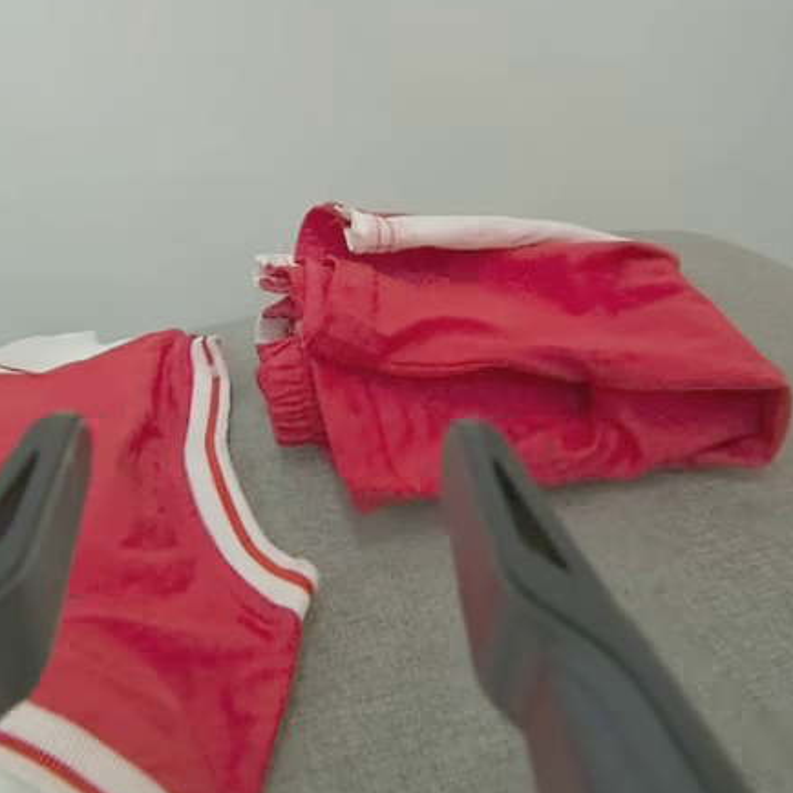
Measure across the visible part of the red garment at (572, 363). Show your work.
Physical span ≈ 15.9 cm
Endpoints: (260, 353), (777, 370)
Span in pixels = √((777 − 260)² + (370 − 353)²) = 517 px
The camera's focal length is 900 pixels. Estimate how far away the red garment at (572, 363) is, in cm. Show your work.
Depth = focal length × physical span / span in pixels = 900 × 15.9 / 517 = 27.7 cm
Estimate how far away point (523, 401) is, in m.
0.277
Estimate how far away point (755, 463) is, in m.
0.270
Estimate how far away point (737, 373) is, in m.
0.260
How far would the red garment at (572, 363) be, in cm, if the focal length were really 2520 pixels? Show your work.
Depth = focal length × physical span / span in pixels = 2520 × 15.9 / 517 = 77.5 cm
